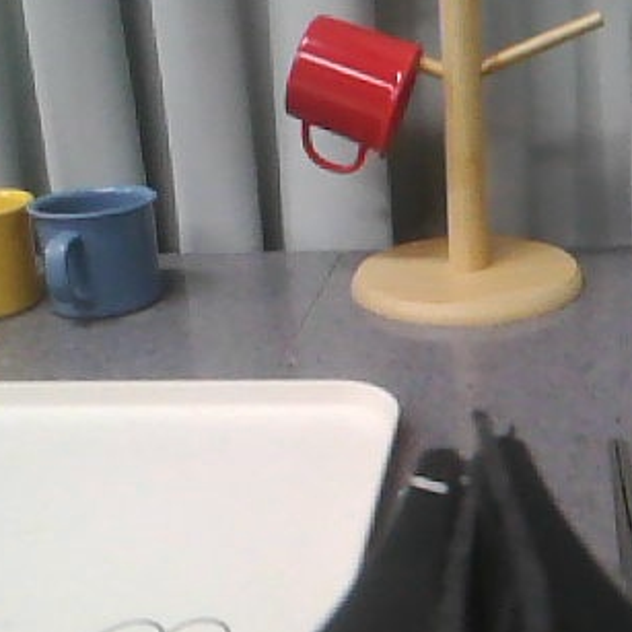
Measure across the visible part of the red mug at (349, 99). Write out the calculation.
Actual span ≈ 7.1 cm
Edges: (289, 80), (403, 116)
Apparent span = √((403 - 289)² + (116 - 80)²) = 120 px
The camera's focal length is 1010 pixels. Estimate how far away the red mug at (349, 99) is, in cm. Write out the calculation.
Depth = focal length · actual span / apparent span = 1010 · 7.1 / 120 = 59.8 cm
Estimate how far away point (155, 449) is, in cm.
45.2
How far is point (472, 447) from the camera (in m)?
0.449
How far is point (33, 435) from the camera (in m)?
0.470
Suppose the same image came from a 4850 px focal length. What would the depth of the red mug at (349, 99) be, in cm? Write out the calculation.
Depth = focal length · actual span / apparent span = 4850 · 7.1 / 120 = 287.0 cm
